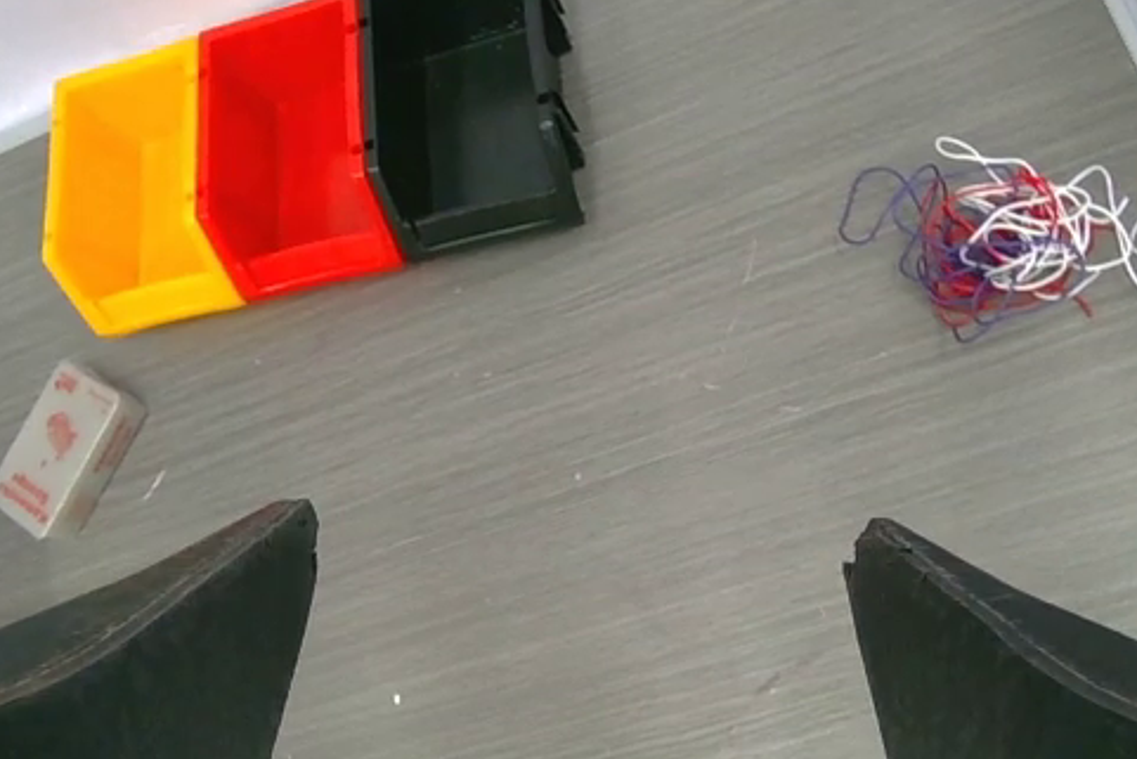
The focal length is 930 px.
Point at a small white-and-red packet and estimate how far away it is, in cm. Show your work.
Location: (79, 433)
Edge pixels: (24, 528), (105, 384)
Apparent size = √((105 - 24)² + (528 - 384)²) = 165 px
Real size ≈ 11.3 cm
Depth = focal length · real size / apparent size = 930 · 11.3 / 165 = 63.7 cm
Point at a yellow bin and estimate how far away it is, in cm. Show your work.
Location: (131, 258)
Edge pixels: (106, 68), (150, 324)
Apparent size = √((150 - 106)² + (324 - 68)²) = 260 px
Real size ≈ 18.4 cm
Depth = focal length · real size / apparent size = 930 · 18.4 / 260 = 65.8 cm
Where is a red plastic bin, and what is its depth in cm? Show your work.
Location: (289, 211)
Edge pixels: (261, 14), (309, 286)
Apparent size = √((309 - 261)² + (286 - 14)²) = 276 px
Real size ≈ 18.6 cm
Depth = focal length · real size / apparent size = 930 · 18.6 / 276 = 62.7 cm
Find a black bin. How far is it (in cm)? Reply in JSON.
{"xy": [473, 150], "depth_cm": 63.3}
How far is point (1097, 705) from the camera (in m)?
0.076
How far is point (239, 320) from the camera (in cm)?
65.6
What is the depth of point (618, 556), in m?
0.541
